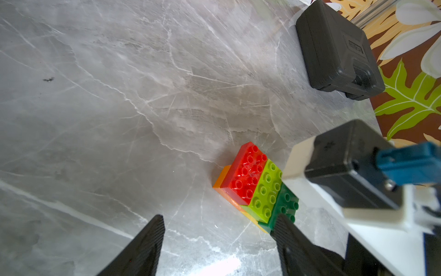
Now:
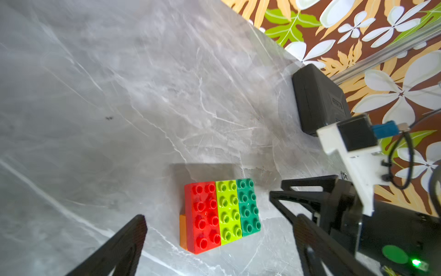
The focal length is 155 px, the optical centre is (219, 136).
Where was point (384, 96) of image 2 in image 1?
[423, 30]
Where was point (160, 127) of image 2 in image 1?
[117, 87]
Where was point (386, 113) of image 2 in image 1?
[425, 53]
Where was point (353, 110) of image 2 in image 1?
[380, 58]
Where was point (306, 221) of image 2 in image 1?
on the gripper
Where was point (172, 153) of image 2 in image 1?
[134, 117]
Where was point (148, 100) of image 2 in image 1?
[99, 58]
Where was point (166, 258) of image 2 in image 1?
[132, 230]
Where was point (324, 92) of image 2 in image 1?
[336, 33]
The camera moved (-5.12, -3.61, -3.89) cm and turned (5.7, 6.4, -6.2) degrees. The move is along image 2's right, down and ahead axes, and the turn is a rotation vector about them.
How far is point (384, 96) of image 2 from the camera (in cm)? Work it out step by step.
Same point in image 1: (423, 30)
Lens distortion: small, but non-square pixels can throw off triangulation
Depth by eye ≈ 58.7 cm
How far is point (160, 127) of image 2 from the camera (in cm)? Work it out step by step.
Same point in image 1: (117, 87)
Lens distortion: small
Corrected for the turn = (117, 87) rotated by (-5.7, -6.4, 6.2) degrees = (100, 88)
Shift in x = 100 − 160 = -60 px
Pixels from centre = 100 − 219 = -119 px
Depth = (focal length × move right − pixels from centre × move ahead) / shift = (155 × (-5.12) − (-119) × (-3.89)) / (-60) = (-793.6 − 462.91) / (-60) = -1256.51 / (-60) = 20.9 cm
